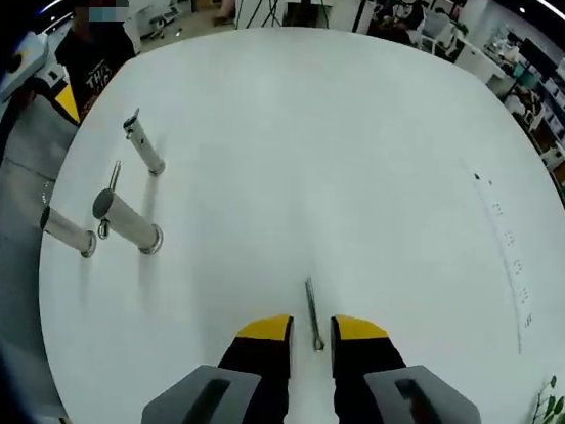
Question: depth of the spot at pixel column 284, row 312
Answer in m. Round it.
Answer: 0.13

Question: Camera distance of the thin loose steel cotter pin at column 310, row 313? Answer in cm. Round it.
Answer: 13

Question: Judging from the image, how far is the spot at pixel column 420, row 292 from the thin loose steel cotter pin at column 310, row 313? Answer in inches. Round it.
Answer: 4

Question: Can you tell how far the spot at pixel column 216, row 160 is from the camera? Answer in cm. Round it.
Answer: 19

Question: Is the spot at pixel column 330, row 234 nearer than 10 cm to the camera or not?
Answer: nope

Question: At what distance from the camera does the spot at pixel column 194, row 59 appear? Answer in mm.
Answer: 293

